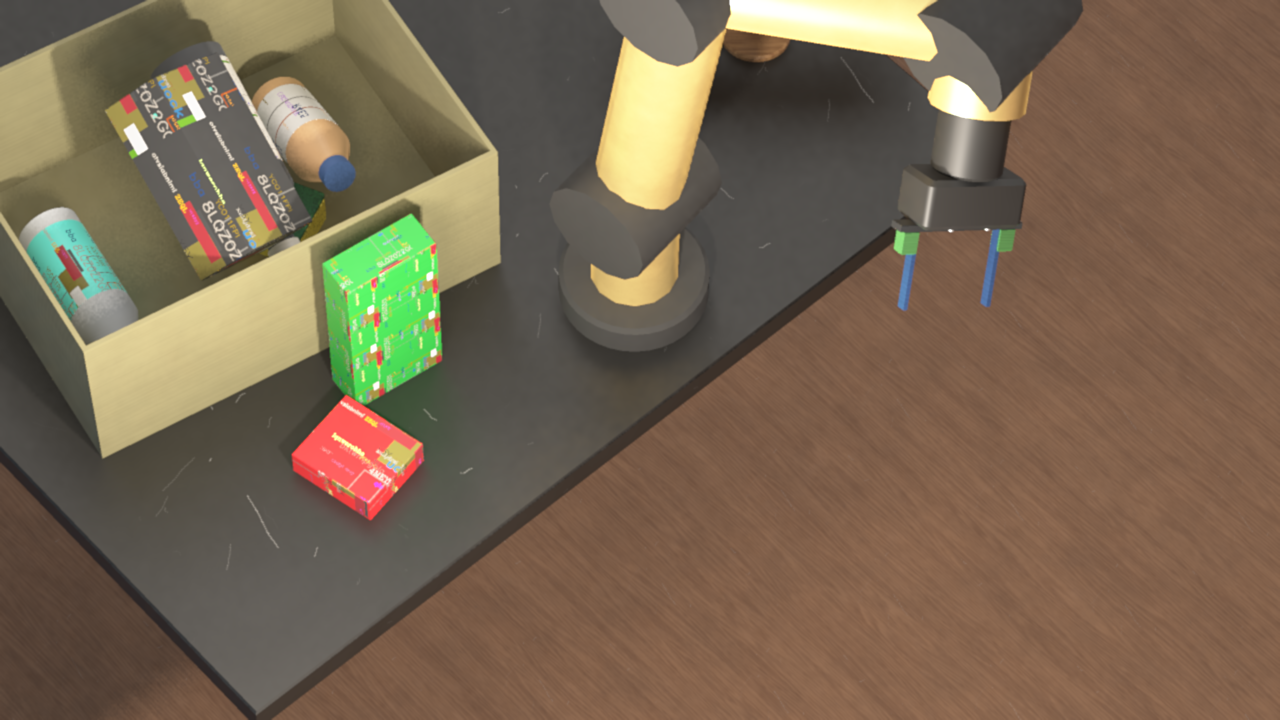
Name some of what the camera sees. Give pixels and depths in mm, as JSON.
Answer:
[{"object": "box", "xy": [208, 165], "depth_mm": 3592}]

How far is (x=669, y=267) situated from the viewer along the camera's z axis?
3.70 meters

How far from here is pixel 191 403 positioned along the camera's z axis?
368.3 cm

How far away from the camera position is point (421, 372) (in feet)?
12.22

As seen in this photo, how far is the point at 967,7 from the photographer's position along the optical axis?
3300 millimetres

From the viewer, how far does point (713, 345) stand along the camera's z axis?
3744 millimetres

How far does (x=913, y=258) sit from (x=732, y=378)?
110.7 cm

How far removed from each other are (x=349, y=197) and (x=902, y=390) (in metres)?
0.88

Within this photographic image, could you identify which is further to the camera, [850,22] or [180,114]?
[180,114]

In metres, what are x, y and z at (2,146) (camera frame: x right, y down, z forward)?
(-0.568, -0.190, 3.768)

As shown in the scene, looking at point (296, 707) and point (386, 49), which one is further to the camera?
point (296, 707)

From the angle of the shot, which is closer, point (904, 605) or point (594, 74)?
point (594, 74)

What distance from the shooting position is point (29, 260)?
3578 mm

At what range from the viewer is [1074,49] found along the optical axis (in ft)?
15.55

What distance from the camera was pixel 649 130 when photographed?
137.00 inches

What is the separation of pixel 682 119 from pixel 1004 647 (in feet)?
3.42

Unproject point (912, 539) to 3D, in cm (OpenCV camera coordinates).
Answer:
(28.3, 18.6, 439.2)

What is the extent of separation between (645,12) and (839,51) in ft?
2.09
